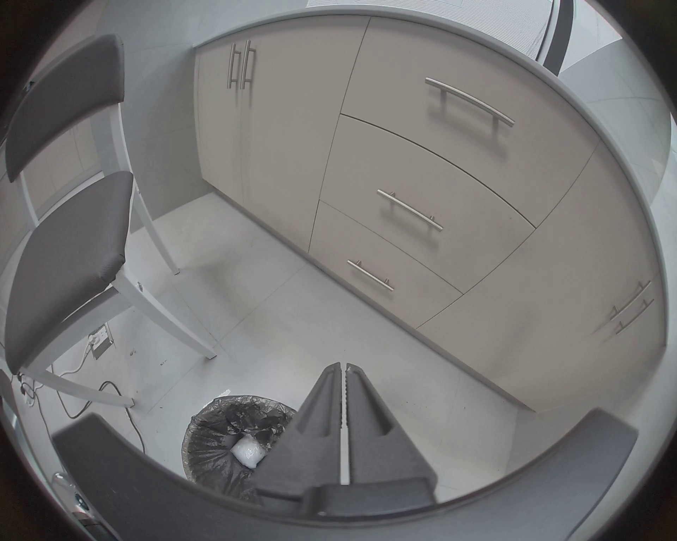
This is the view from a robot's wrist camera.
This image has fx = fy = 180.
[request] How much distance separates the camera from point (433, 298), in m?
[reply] 0.458 metres.
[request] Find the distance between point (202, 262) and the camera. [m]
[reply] 0.638 metres.
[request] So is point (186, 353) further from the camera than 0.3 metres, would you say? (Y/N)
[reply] Y.
